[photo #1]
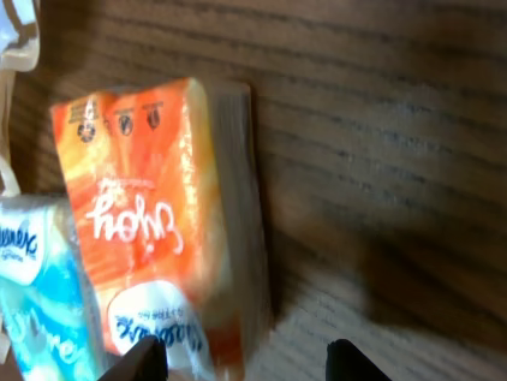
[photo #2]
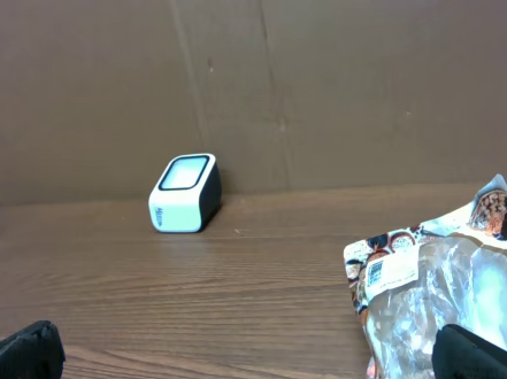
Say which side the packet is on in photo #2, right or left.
right

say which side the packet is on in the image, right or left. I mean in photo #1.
left

